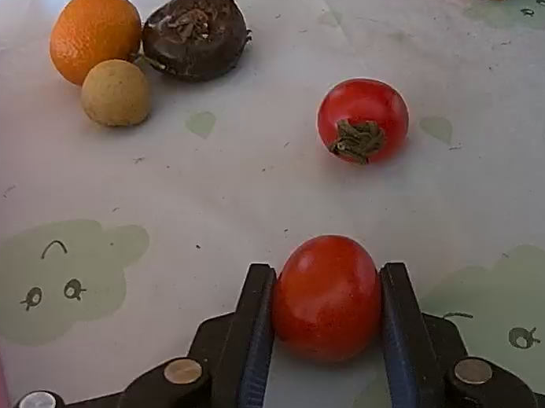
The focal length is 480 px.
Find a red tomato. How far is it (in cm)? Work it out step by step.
Position in the image: (360, 113)
Opposite edges: (318, 110), (406, 132)
Apparent size = √((406 − 318)² + (132 − 110)²) = 91 px
Actual size ≈ 2.7 cm
Depth = focal length × actual size ÷ apparent size = 480 × 2.7 ÷ 91 = 14.2 cm
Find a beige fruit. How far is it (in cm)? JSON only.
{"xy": [115, 89], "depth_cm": 16.2}
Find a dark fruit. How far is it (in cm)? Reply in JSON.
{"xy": [199, 35], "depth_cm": 17.7}
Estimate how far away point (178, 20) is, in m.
0.181
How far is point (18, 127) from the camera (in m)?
0.179
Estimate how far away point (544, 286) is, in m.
0.119
